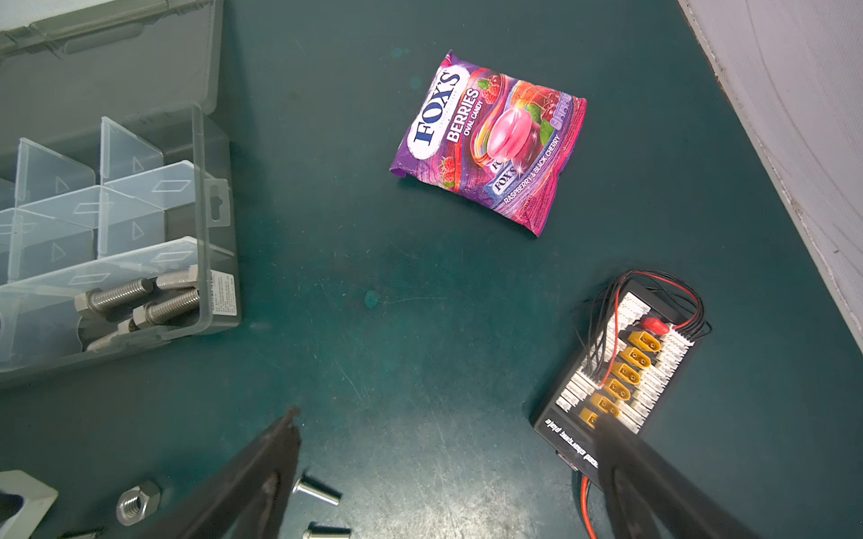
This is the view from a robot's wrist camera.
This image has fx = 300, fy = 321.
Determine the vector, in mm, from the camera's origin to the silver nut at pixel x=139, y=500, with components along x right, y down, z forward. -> -241, 176, 238
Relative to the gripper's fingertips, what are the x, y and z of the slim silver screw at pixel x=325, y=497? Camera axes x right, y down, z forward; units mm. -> -95, 124, 145
